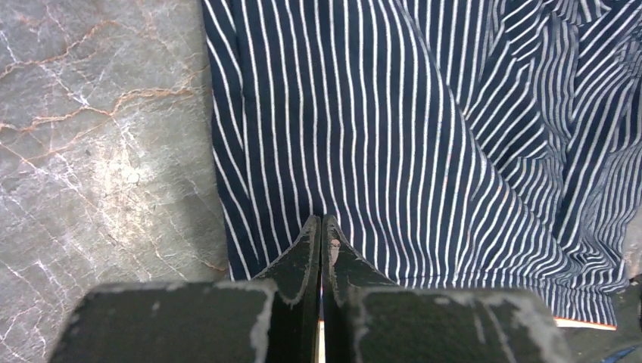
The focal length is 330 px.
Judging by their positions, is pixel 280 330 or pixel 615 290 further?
pixel 615 290

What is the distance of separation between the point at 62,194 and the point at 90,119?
0.030 m

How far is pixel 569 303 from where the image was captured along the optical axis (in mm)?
246

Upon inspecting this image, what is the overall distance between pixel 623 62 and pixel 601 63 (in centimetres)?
1.9

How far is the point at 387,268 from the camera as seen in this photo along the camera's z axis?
0.579 ft

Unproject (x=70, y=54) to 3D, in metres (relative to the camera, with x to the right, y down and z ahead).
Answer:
(-0.092, -0.046, 0.117)

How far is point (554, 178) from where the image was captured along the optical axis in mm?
214

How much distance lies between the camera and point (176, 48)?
0.425ft

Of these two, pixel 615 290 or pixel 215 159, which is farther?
pixel 615 290

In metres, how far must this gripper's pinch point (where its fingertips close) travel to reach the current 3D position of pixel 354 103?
0.059

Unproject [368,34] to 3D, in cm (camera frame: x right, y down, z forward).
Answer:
(2.0, -6.9, 15.2)

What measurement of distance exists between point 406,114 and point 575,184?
5.80 inches

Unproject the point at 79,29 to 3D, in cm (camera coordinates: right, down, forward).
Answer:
(-8.9, -5.6, 11.7)

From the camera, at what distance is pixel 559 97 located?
20.6cm

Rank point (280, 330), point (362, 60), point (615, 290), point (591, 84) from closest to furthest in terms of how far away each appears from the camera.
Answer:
point (280, 330) < point (362, 60) < point (591, 84) < point (615, 290)

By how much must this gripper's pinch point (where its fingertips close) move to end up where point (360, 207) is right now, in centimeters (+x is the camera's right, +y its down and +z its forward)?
(2.0, -0.6, 1.7)

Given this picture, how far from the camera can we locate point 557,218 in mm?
220

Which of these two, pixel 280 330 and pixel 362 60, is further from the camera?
pixel 362 60

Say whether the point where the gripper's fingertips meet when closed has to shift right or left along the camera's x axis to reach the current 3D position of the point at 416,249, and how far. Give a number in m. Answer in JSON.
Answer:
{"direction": "right", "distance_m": 0.052}

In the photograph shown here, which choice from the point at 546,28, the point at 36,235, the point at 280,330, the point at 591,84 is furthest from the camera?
the point at 591,84

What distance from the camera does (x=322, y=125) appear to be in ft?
0.505

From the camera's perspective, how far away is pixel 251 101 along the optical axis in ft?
0.464

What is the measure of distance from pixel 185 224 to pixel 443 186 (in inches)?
5.18

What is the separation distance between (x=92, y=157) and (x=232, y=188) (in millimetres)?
53

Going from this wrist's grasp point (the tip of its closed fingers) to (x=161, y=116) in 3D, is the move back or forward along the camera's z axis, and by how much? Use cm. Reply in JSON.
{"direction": "back", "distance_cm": 1.8}

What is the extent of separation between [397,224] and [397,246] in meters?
0.012

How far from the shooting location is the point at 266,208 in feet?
0.492
